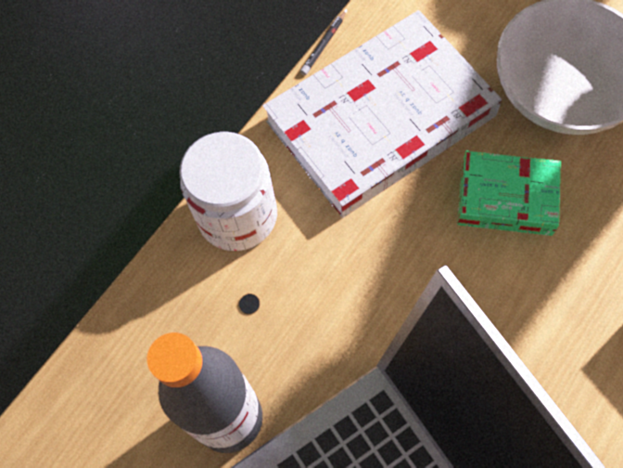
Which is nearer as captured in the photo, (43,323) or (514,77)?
(514,77)

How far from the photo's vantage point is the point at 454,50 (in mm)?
778

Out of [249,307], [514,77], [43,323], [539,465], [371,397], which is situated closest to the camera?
[539,465]

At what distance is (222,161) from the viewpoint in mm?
662

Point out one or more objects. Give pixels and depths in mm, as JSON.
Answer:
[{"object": "book", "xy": [381, 112], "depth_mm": 755}, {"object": "bottle", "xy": [205, 393], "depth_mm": 513}, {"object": "jar", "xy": [228, 190], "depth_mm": 651}, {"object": "coin", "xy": [249, 304], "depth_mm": 717}]

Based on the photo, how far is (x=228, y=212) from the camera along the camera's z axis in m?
0.66

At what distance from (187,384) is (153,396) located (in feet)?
0.74

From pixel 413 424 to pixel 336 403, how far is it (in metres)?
0.07

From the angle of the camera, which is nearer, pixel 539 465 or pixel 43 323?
pixel 539 465

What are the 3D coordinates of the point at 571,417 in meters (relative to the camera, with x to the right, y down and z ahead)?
(0.228, 0.161, 0.665)

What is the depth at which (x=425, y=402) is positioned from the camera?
0.63m

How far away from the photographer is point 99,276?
4.723 ft

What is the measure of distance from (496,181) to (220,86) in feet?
3.17

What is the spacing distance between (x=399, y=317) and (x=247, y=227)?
0.528 ft

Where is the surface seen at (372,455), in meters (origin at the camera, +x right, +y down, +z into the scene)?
(0.051, 0.187, 0.650)

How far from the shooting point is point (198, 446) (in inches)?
26.50

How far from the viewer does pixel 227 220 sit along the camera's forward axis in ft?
2.19

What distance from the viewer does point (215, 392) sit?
0.52m
